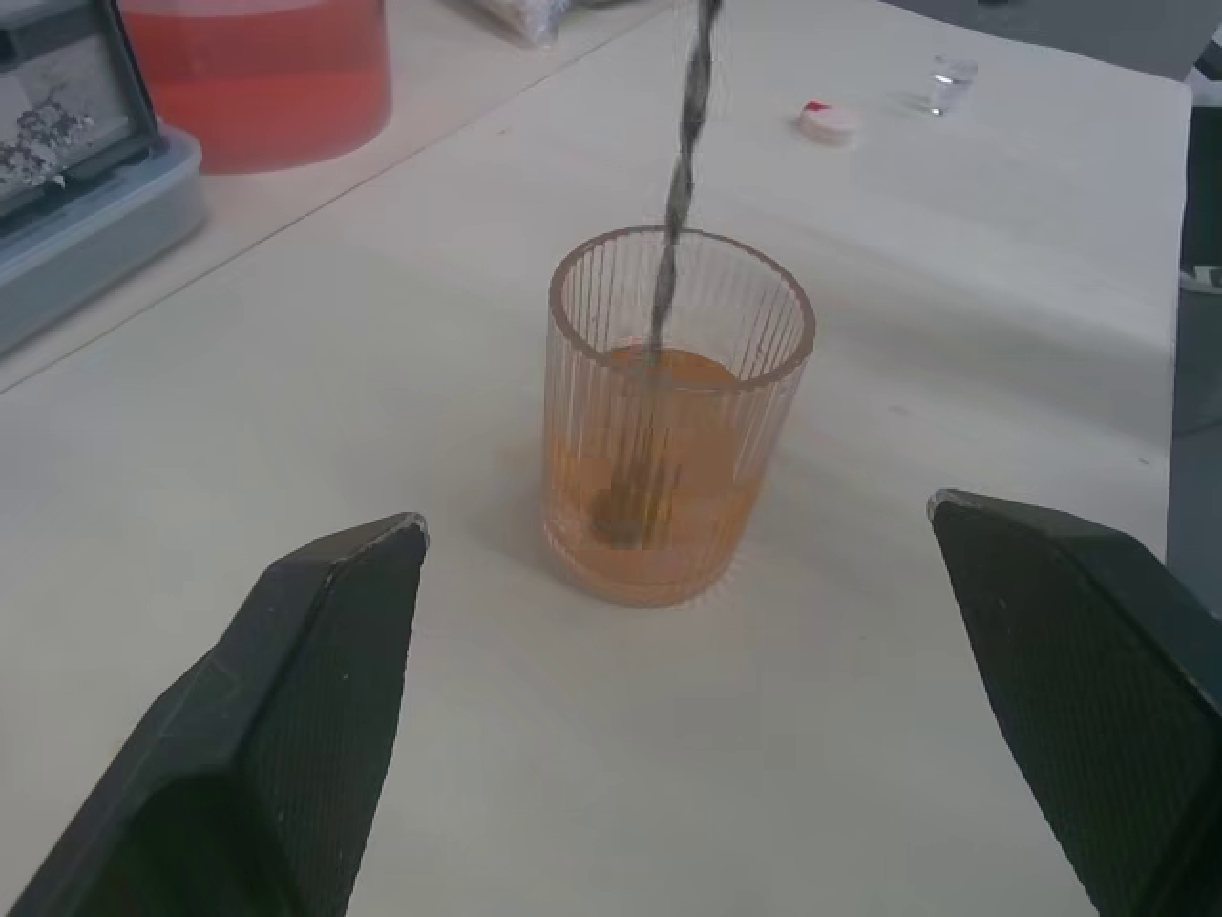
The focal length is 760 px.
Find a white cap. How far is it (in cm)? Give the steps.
Position in the image: (833, 125)
Edge pixels: (801, 119), (859, 131)
Size in the image = √((859 - 801)² + (131 - 119)²) = 59 px
Physical size ≈ 3.6 cm
Distance = focal length × physical size / size in the image = 760 × 3.6 / 59 = 46.4 cm
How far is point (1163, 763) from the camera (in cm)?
6.0
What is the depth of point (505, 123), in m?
0.45
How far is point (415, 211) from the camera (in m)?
0.38
